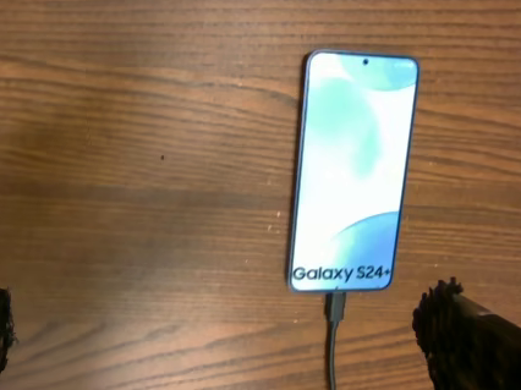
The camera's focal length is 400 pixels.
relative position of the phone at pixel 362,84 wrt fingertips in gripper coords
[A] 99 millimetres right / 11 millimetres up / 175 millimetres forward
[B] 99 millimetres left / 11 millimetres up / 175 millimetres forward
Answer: A
